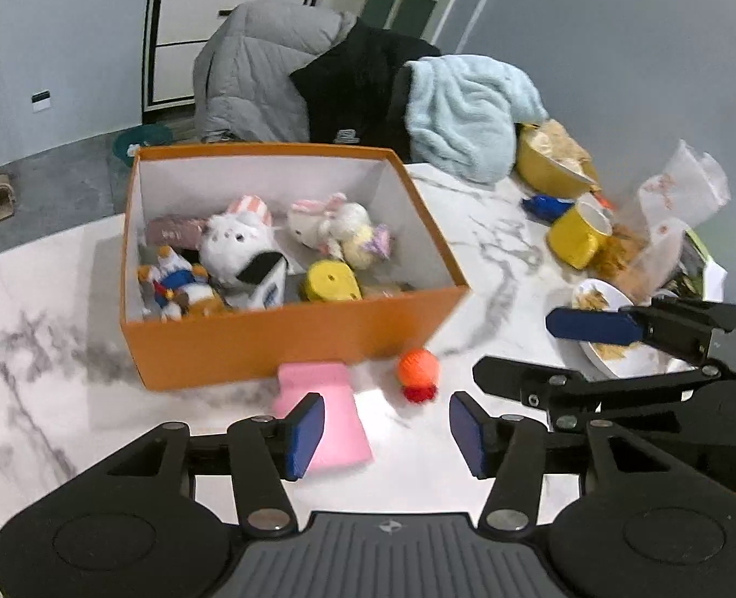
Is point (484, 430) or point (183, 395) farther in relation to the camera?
point (183, 395)

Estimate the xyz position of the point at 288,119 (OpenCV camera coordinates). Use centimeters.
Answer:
(-16.4, -36.6, 76.4)

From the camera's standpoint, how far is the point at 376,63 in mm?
709

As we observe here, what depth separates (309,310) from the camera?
29.2cm

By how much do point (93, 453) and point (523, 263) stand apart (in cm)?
60.7

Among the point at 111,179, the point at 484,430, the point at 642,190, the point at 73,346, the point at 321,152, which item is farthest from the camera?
the point at 111,179

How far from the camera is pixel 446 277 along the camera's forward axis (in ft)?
1.244

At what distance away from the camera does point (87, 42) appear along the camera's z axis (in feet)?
3.405

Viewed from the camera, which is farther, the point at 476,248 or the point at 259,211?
the point at 476,248

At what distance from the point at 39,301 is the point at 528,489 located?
1.470 feet

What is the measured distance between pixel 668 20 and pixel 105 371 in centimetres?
123.4

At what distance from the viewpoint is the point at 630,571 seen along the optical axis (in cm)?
4.0

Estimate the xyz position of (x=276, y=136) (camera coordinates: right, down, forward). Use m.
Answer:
(-0.194, -0.339, 0.789)

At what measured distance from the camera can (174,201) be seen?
0.386m

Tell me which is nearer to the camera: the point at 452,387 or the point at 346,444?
the point at 346,444

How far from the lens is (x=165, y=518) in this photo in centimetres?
5.6

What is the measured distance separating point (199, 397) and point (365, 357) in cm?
16.6

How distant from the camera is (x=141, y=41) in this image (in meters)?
1.172

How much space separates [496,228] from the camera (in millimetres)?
626

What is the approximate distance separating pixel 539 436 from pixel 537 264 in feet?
1.882

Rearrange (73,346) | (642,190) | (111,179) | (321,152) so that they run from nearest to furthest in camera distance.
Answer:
1. (73,346)
2. (321,152)
3. (642,190)
4. (111,179)

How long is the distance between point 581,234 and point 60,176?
1.741 meters

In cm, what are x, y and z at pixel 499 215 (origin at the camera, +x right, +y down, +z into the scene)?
(21.9, -14.1, 65.0)
